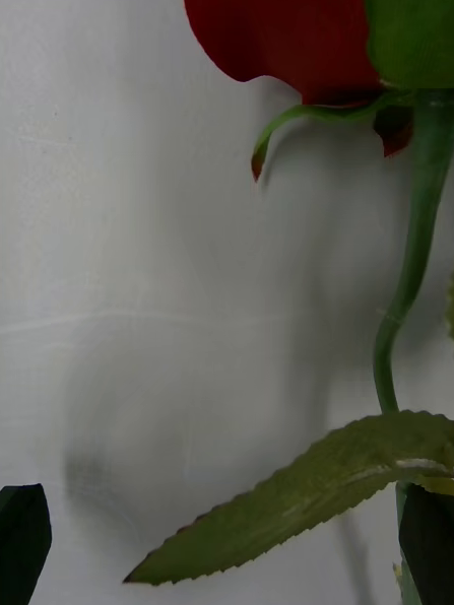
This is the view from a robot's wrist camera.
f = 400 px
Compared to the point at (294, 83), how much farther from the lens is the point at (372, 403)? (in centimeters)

With the point at (294, 83) set to zero depth, the point at (372, 403) sits at 2.8 centimetres.

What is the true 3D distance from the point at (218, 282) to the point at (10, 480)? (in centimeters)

In the real scene, the point at (218, 282) and the point at (10, 480) are separated by 9.0 centimetres, point to point.

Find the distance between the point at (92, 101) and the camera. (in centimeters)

From where the picture was taken, the point at (92, 101) is about 9.9 centimetres away.

